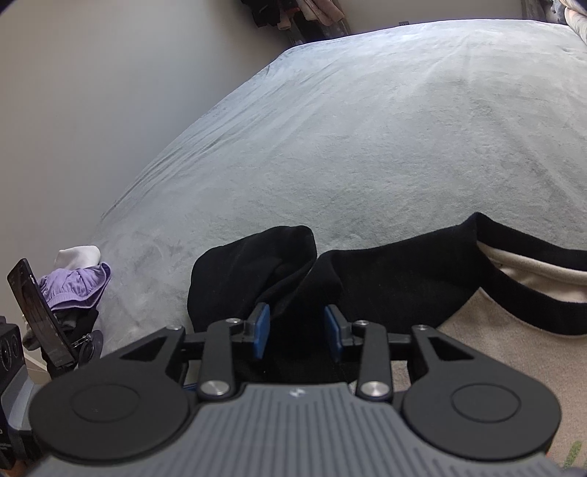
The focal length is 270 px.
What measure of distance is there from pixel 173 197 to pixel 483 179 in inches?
21.12

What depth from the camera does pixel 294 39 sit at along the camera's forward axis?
189.9cm

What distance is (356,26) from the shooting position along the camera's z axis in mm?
1714

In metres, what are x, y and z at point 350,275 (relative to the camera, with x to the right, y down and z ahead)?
(0.035, 0.020, 0.171)

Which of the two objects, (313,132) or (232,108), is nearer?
(313,132)

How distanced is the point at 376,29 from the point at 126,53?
1.891 metres

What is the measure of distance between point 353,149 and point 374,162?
0.046 metres

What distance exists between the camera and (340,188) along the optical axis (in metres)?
0.289

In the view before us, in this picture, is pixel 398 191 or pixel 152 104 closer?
pixel 398 191

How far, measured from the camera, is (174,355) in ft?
0.239

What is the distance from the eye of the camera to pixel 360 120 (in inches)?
14.73

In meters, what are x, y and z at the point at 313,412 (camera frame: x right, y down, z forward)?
(0.004, 0.035, 0.049)

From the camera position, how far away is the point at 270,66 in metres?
1.180

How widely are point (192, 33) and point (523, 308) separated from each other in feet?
7.064

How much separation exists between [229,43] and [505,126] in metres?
2.089

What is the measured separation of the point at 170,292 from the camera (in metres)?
0.310

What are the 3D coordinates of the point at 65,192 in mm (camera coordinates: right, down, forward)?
(-1272, -289, 1096)

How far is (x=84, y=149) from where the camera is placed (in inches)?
44.45

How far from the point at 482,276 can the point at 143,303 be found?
37.6cm

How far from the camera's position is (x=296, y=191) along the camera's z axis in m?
0.322

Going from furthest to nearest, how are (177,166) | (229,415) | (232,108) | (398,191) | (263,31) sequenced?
(263,31) → (232,108) → (177,166) → (398,191) → (229,415)

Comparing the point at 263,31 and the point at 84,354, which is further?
the point at 263,31

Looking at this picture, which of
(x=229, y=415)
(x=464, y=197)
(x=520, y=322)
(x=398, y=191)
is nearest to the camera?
(x=229, y=415)
